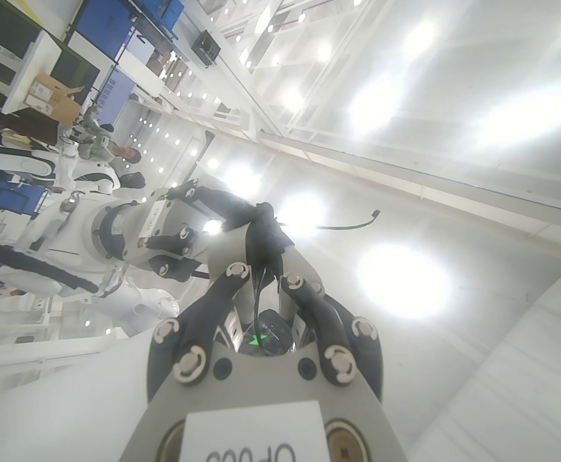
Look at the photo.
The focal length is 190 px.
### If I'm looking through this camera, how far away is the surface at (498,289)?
3.384 m

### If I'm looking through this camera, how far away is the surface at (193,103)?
7.384 m

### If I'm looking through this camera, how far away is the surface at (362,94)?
4.422 m

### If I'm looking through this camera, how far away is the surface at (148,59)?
5.608 m

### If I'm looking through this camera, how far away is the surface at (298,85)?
5.695 m

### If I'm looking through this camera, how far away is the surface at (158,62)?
5.908 m

